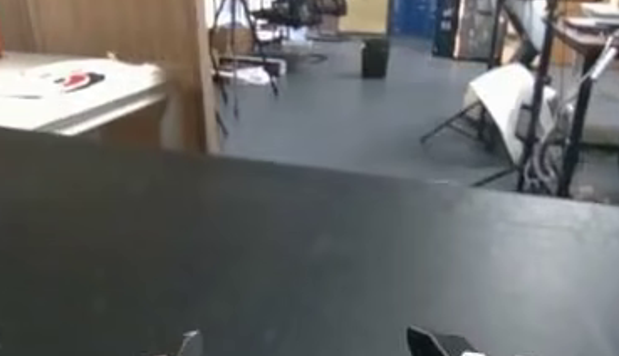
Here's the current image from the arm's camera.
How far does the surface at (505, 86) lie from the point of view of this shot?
Roughly 10.5 ft from the viewpoint.
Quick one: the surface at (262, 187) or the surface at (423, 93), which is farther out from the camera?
It would be the surface at (423, 93).
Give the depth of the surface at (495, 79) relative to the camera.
Somewhere near 10.5 ft.
